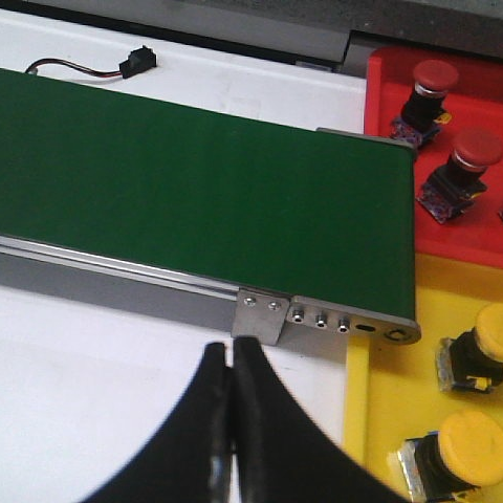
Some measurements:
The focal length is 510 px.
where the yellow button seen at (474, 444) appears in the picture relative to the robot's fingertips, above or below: below
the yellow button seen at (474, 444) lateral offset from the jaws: right by 123 mm
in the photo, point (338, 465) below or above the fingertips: below
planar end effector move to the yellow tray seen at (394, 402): right by 111 mm, down by 155 mm
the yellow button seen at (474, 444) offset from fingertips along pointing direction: 110 mm
